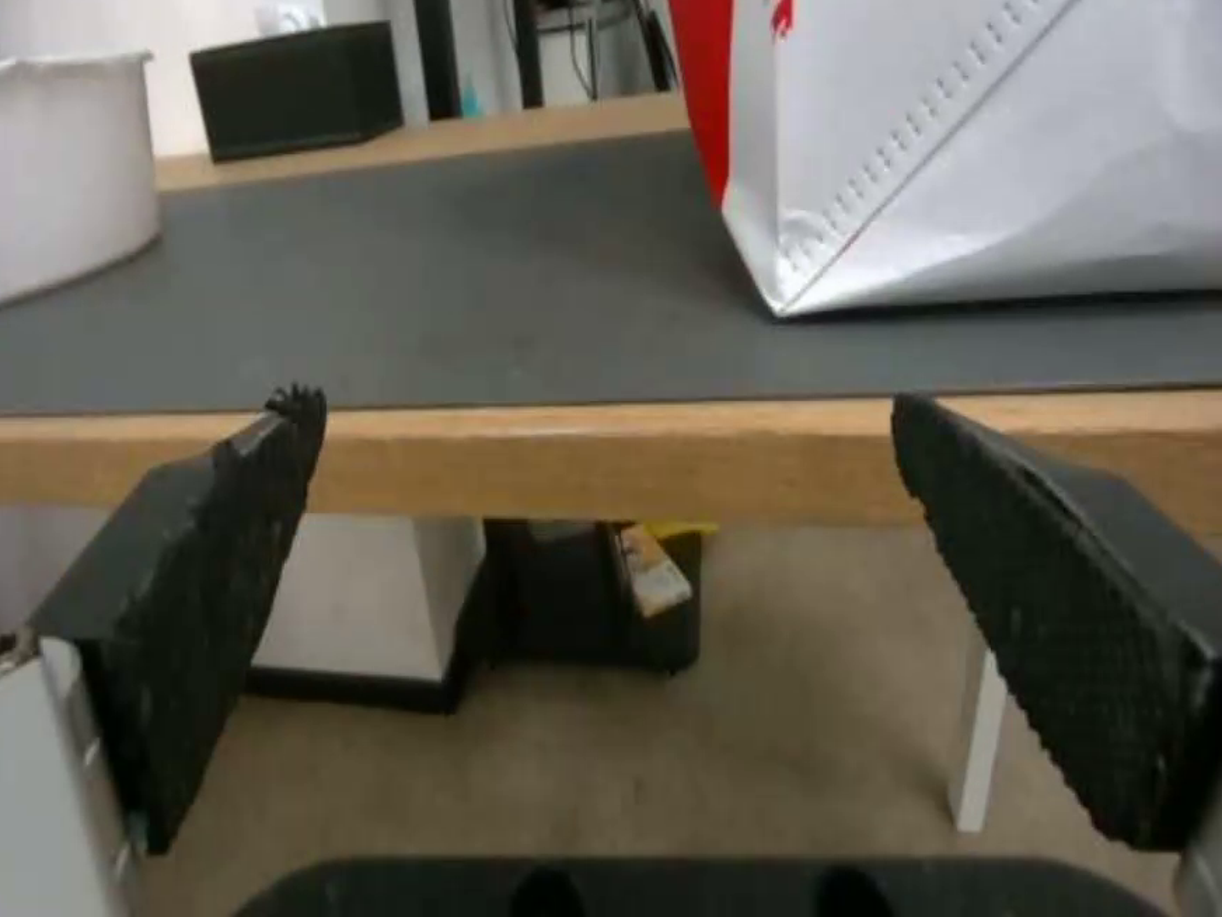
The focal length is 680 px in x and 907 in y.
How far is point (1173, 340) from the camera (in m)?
0.205
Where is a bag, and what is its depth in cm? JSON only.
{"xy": [976, 105], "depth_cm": 20.8}
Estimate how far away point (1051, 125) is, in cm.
20.5
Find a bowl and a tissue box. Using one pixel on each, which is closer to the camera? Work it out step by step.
Bowl: pixel (9, 174), depth ≈ 37.1 cm
Tissue box: pixel (299, 89), depth ≈ 76.9 cm
Depths: 37.1 < 76.9
Closer to the camera: bowl
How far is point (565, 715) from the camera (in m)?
1.160
